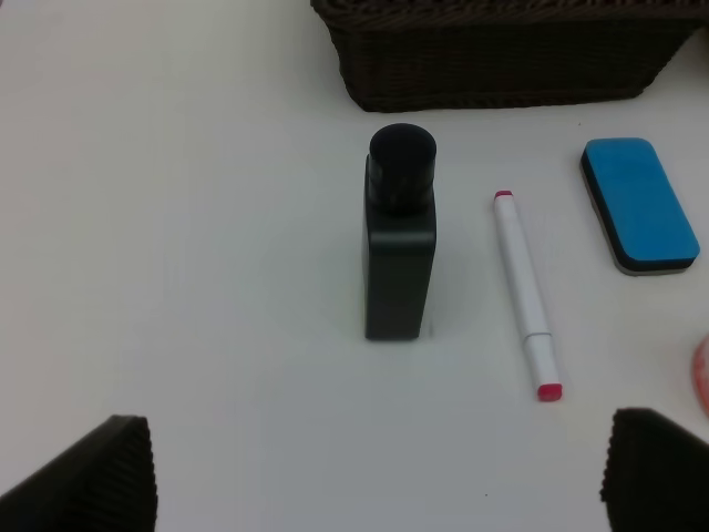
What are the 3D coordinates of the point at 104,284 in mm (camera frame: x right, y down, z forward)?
(-164, 10, 432)

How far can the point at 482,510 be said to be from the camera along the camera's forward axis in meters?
0.358

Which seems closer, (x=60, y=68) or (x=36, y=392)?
(x=36, y=392)

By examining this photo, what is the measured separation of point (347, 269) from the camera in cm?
44.5

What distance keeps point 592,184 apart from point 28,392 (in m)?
0.388

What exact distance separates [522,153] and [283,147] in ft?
0.594

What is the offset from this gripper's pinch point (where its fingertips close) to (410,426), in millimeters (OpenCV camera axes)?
(25, 59, 260)

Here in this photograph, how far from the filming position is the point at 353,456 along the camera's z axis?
14.66 inches

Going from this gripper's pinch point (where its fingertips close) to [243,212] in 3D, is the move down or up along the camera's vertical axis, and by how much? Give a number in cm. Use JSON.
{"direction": "up", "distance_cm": 7.0}

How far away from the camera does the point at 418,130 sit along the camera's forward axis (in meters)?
0.331

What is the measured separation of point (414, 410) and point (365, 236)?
0.108 metres

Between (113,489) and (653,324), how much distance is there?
0.391 meters

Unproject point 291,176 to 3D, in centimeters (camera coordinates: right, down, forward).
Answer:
(-5.1, -6.7, 49.2)

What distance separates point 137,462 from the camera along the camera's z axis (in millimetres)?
118

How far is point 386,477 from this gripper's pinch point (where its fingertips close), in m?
0.257

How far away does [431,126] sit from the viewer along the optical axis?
52.6 cm

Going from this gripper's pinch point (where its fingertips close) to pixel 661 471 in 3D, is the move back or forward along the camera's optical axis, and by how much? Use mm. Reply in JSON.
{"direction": "back", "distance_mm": 20}

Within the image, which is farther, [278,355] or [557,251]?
[557,251]

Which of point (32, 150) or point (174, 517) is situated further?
point (32, 150)

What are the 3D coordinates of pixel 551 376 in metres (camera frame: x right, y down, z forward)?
(0.110, 0.062, 0.391)

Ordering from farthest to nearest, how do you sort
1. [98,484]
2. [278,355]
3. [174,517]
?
[278,355]
[174,517]
[98,484]

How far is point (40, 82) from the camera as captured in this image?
540mm

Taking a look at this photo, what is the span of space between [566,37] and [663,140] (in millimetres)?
121

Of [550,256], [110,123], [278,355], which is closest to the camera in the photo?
[278,355]

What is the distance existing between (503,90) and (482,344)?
0.692ft

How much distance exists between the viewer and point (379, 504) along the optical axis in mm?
358

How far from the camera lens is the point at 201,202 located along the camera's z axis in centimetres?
47.5
